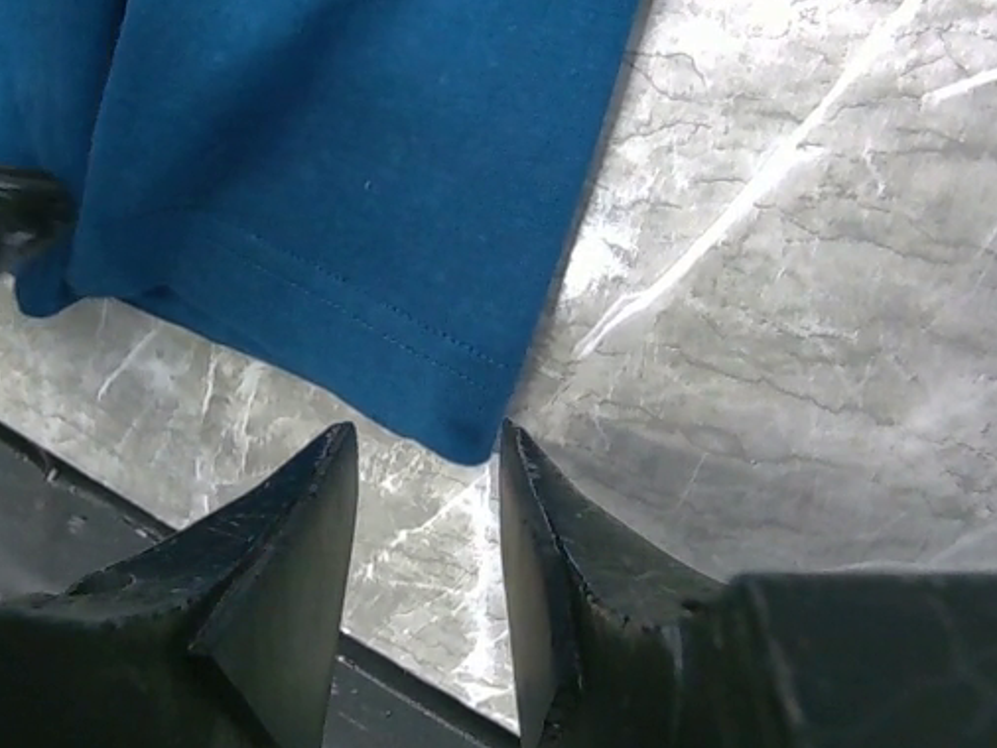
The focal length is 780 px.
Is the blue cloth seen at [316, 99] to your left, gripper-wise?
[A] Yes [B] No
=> [A]
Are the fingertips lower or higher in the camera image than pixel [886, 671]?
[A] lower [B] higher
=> [B]
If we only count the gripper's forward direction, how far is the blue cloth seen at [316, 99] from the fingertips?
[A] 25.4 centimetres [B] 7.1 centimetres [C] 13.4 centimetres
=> [B]
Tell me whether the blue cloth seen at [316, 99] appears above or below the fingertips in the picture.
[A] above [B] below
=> [A]
